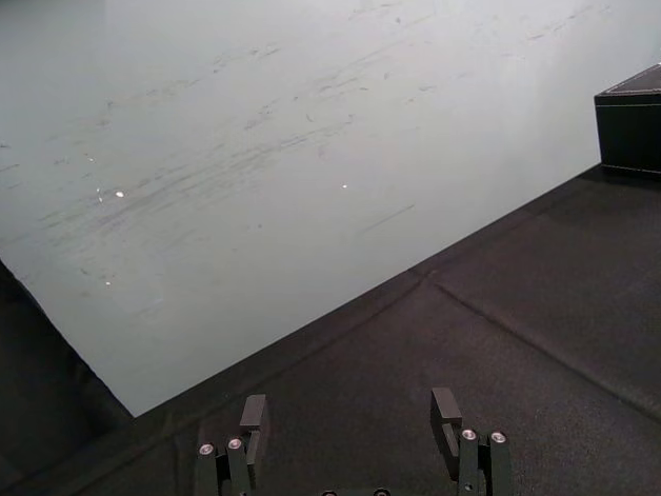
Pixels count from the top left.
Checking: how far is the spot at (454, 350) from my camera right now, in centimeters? 42.0
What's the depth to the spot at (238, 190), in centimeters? 64.4
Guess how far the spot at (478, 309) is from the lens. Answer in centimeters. 46.0
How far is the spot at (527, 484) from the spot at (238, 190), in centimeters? 52.5
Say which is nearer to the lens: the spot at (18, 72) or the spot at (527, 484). spot at (527, 484)
